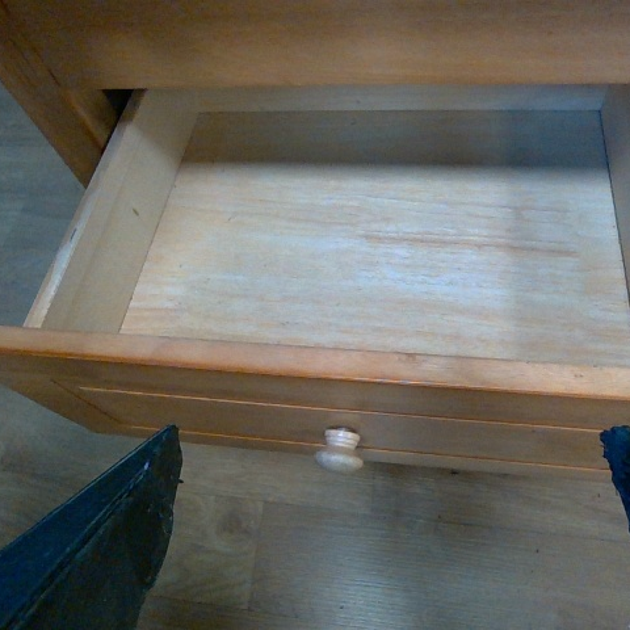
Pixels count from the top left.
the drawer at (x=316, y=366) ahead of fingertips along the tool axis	3.8 inches
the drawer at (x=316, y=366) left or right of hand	left
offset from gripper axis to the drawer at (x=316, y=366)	0.7 inches to the left; 2.0 inches down
